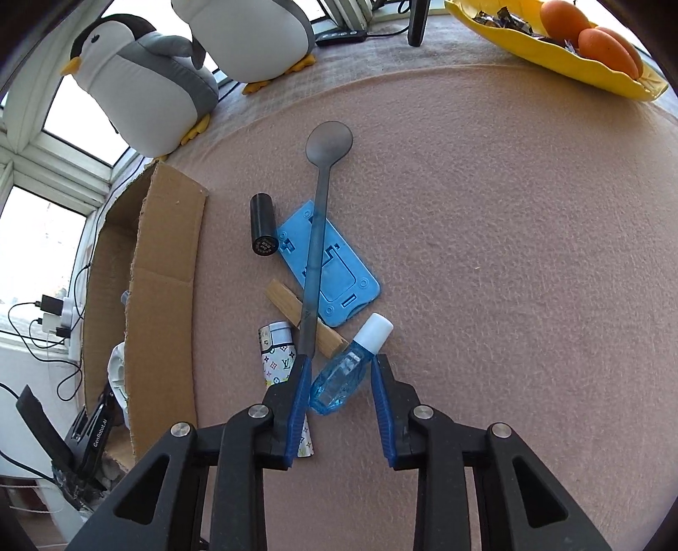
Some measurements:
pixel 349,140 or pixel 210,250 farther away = pixel 210,250
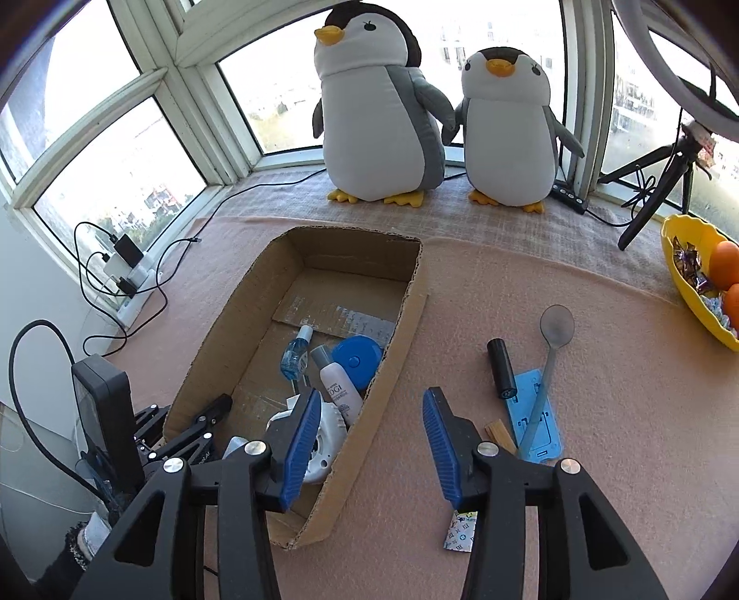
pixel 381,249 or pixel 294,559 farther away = pixel 381,249
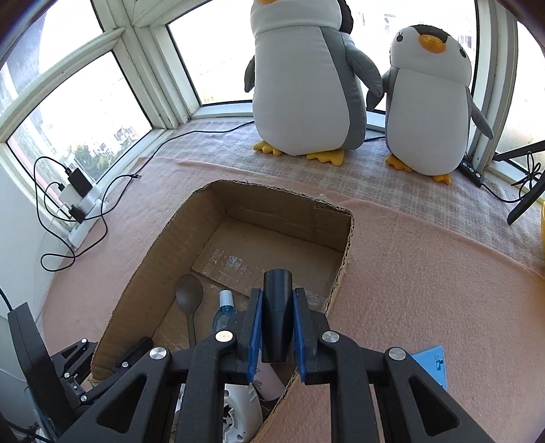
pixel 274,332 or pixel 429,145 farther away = pixel 429,145
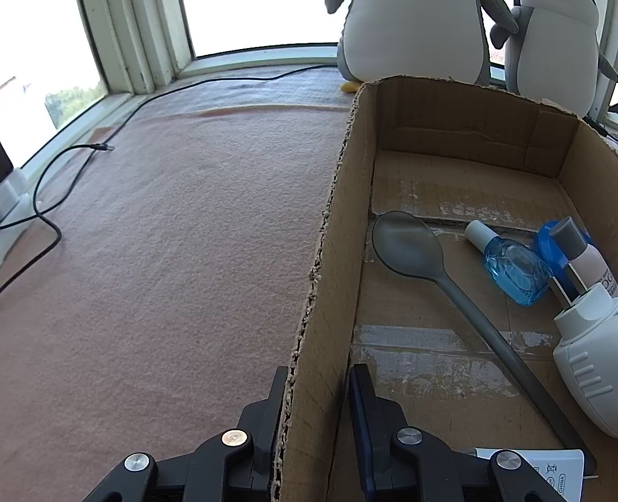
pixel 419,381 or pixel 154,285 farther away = pixel 154,285
